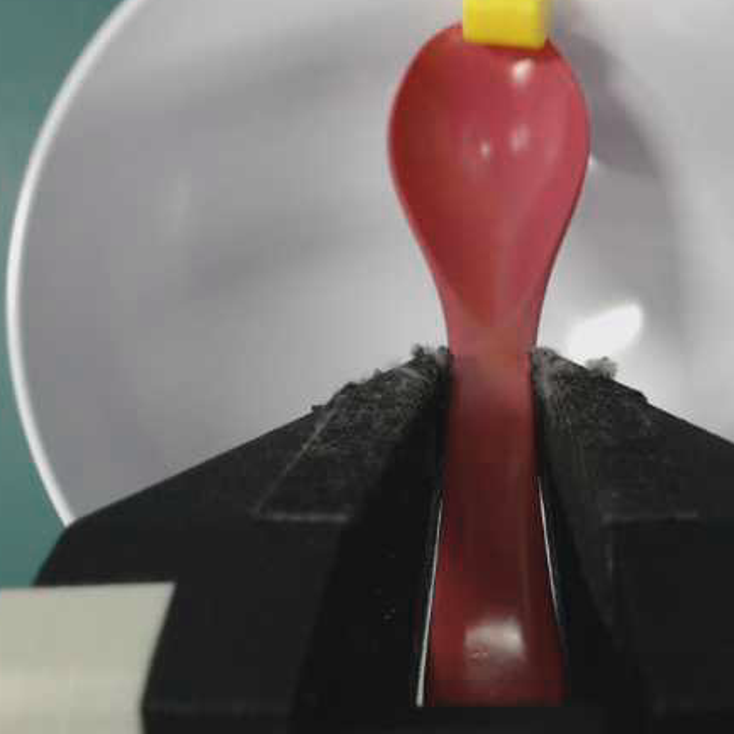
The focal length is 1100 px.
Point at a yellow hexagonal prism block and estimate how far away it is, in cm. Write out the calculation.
Pixel: (509, 2)
Edge pixels: (463, 5), (548, 5)
Span in the image = 548 − 463 = 85 px
Physical span ≈ 1.5 cm
Depth = focal length × physical span ÷ span in the image = 1100 × 1.5 ÷ 85 = 19.4 cm
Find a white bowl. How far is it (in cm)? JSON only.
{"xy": [180, 260], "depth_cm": 22.2}
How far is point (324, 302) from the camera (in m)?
0.243
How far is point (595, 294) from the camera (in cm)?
24.6
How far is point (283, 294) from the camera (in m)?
0.239
